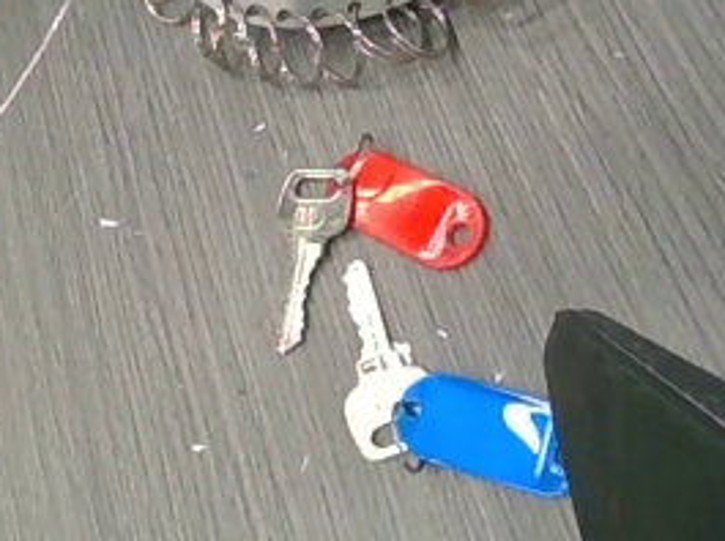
Find the distance between the blue tag seen at (469,424) and the red-tagged key seen at (433,219). Use inches. 2.2 inches.
Grasp planning: width of the red-tagged key seen at (433,219)? Use inches. 0.9 inches.
What is the depth value of the blue tag seen at (469,424)? Use inches. 10.2 inches.
